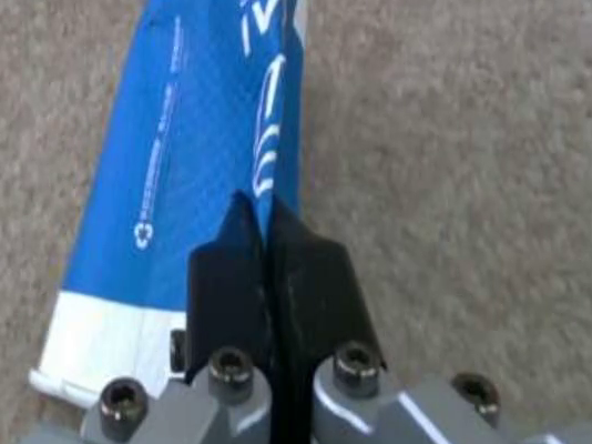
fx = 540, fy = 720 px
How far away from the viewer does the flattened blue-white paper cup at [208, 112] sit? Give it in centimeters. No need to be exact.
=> 15 centimeters or so.
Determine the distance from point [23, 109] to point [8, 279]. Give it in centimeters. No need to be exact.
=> Around 7 centimeters.
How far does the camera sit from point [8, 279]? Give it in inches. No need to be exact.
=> About 7 inches from the camera.
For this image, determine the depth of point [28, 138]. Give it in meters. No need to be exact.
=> Close to 0.21 meters.
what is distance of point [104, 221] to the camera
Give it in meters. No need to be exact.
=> 0.16 meters.
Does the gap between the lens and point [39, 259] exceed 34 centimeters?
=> No.
